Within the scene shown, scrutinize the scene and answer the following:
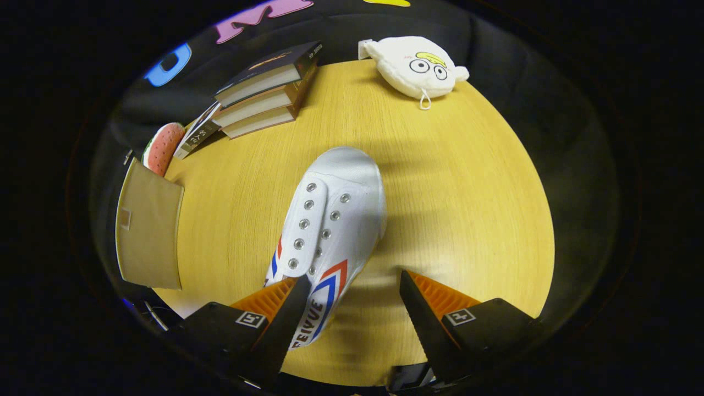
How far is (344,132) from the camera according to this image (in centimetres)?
24.4

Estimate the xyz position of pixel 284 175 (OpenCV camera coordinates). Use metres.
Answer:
(-0.100, -0.046, 0.233)

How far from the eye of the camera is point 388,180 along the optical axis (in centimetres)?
20.4

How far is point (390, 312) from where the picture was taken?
15.2 centimetres

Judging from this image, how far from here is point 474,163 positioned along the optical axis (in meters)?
0.194

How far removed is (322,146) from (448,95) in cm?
26.4

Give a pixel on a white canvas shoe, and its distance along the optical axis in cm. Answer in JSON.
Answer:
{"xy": [330, 220], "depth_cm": 14.3}

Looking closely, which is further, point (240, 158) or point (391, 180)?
point (240, 158)

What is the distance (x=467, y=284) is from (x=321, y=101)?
398 millimetres

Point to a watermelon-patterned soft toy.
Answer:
[162,146]

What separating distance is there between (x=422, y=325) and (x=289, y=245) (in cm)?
11.8

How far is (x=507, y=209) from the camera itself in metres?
0.166

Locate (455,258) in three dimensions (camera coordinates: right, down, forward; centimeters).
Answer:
(10.2, 6.4, 16.1)

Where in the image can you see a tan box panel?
(148, 231)

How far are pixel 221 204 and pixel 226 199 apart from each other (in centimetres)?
1.5

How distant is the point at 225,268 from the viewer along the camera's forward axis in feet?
0.651

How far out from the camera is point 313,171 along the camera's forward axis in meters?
0.165

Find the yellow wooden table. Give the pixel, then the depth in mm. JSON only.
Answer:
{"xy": [467, 220], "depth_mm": 172}

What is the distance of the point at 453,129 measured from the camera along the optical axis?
0.714ft

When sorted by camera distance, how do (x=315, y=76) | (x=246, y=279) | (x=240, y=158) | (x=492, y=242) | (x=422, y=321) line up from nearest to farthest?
(x=422, y=321), (x=492, y=242), (x=246, y=279), (x=240, y=158), (x=315, y=76)

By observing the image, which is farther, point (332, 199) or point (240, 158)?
point (240, 158)
